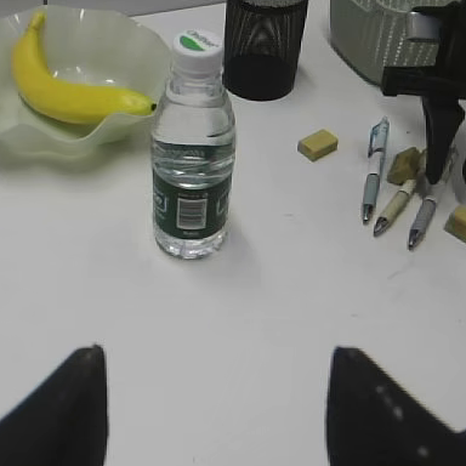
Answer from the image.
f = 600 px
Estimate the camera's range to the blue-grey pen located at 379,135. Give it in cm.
55.7
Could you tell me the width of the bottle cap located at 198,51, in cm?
2.8
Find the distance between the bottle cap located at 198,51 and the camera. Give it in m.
0.339
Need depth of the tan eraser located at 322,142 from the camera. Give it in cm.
54.2
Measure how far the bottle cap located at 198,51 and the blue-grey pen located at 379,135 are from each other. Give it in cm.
27.4
